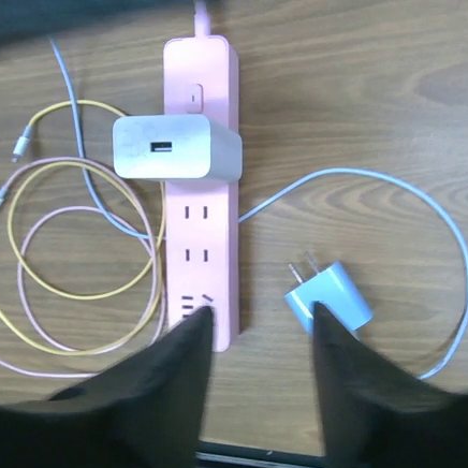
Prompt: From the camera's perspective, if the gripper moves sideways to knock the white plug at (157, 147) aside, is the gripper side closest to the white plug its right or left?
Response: left

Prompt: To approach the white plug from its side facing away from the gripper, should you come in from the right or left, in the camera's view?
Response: left

